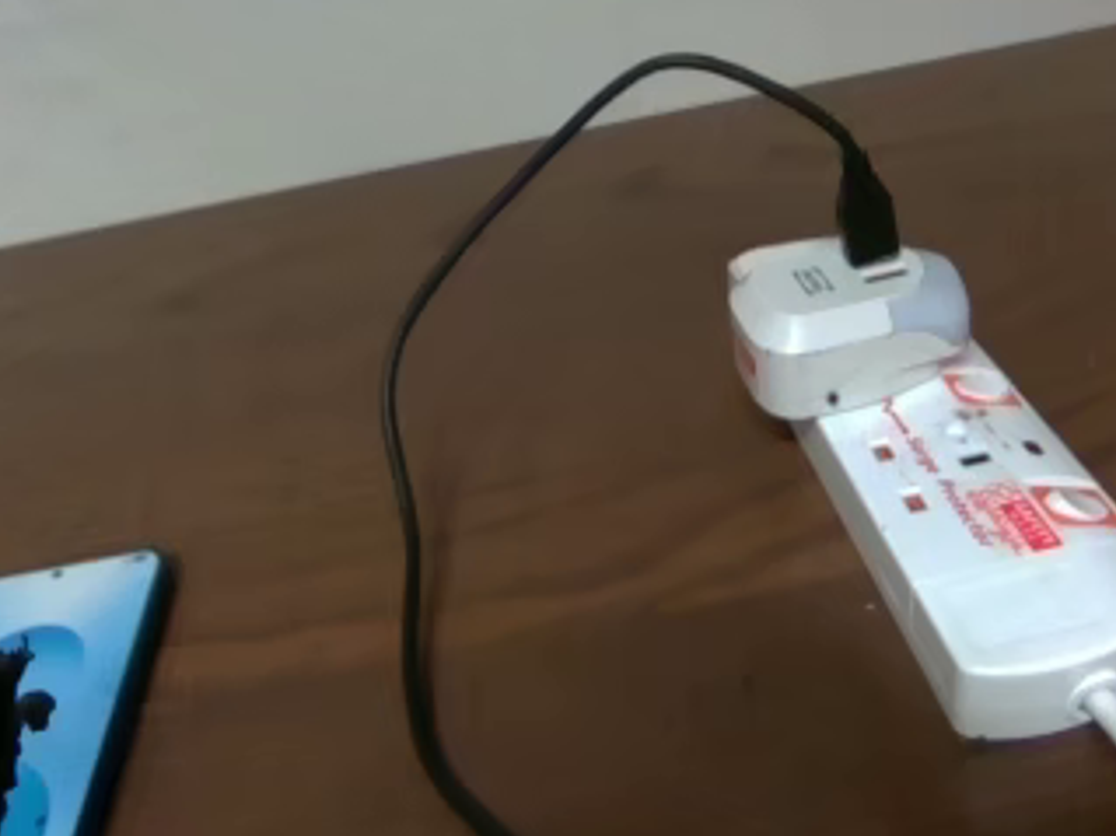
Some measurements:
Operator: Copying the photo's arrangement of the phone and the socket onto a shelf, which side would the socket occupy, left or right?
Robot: Right
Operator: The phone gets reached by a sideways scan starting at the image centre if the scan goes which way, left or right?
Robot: Left
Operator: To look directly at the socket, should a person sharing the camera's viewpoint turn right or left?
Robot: Right
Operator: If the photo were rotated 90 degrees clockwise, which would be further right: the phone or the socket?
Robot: The socket
